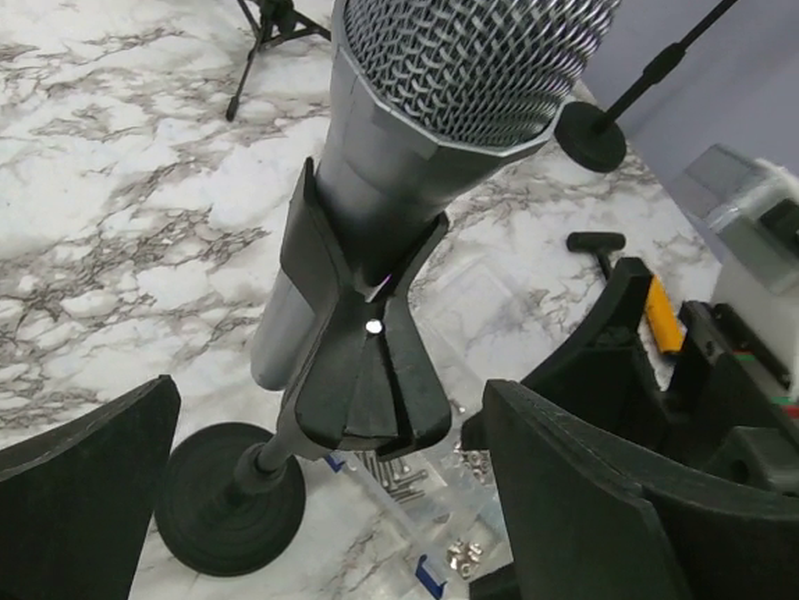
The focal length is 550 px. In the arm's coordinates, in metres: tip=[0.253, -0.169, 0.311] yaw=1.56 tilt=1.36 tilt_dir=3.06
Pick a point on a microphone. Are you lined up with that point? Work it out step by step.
Microphone: pixel (423, 110)
Going straight down, the gripper lands at: (333, 394)
Gap right in the picture ≈ -0.002 m
Gap up in the picture ≈ 0.036 m
Picture right, in the arm's axes = (cos(yaw), sin(yaw)) = (cos(1.56), sin(1.56)) = (0.011, 1.000)
Picture up, in the arm's axes = (-sin(yaw), cos(yaw)) = (-1.000, 0.011)
Move = gap right * picture right + gap up * picture up = -0.002 * (0.011, 1.000) + 0.036 * (-1.000, 0.011) = (-0.036, -0.002) m
Target = tip + move = (0.253, -0.169) + (-0.036, -0.002) = (0.217, -0.171) m
Distance to move = sqrt((-0.036)^2 + (-0.002)^2) = 0.036 m
Lined up (within 0.02 m)? 0.036 >= 0.02, so no
